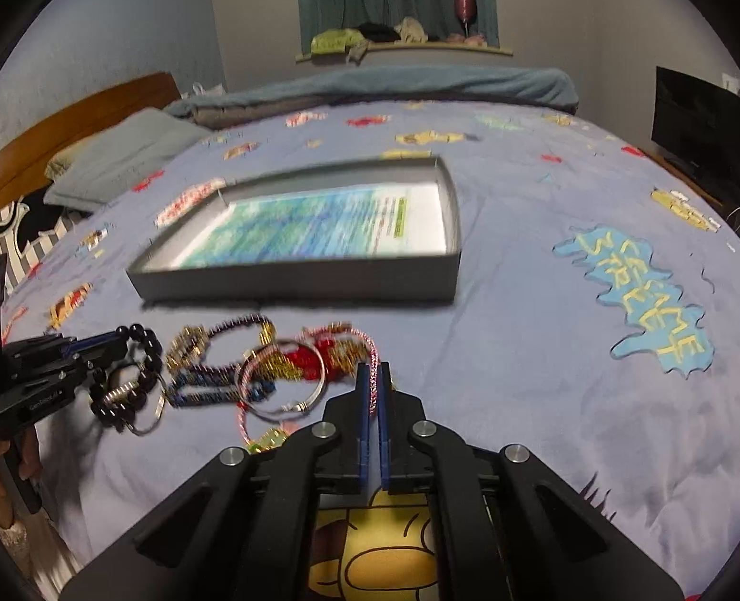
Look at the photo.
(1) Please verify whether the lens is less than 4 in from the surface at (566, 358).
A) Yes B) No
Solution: B) No
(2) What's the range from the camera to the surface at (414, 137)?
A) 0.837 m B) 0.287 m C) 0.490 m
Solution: C) 0.490 m
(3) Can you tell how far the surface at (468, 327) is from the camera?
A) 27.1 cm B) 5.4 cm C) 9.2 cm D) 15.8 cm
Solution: D) 15.8 cm
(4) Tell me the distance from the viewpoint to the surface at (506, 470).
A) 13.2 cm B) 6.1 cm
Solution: B) 6.1 cm
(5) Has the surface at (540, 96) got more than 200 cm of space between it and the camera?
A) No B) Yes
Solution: A) No
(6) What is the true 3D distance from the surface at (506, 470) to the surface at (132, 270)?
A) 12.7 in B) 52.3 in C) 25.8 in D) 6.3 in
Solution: A) 12.7 in
